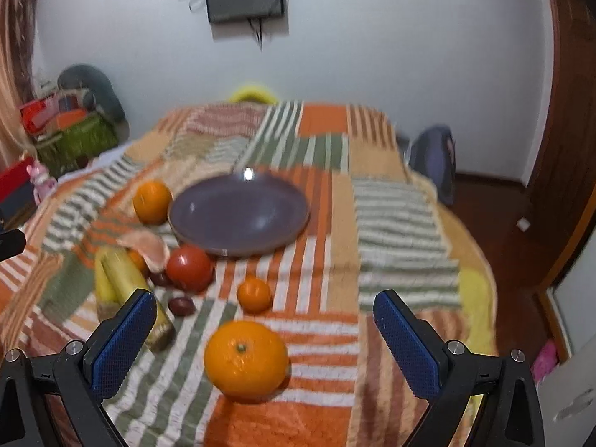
For a 2 cm opening, is the small mandarin @ (x=254, y=295) narrow enough?
[A] No [B] Yes
Answer:
A
Tell me which of the plate @ (x=240, y=215) and the glossy red tomato @ (x=189, y=268) sits nearer to the lens.
[A] the plate [B] the glossy red tomato
Answer:
B
What's the straight distance from the large orange @ (x=246, y=358) over to the tablecloth @ (x=314, y=425)?
[A] 3.8 cm [B] 8.0 cm [C] 11.7 cm [D] 5.5 cm
Answer:
B
Farther one, the small mandarin @ (x=254, y=295) or the tablecloth @ (x=314, y=425)?
[A] the tablecloth [B] the small mandarin
Answer:
B
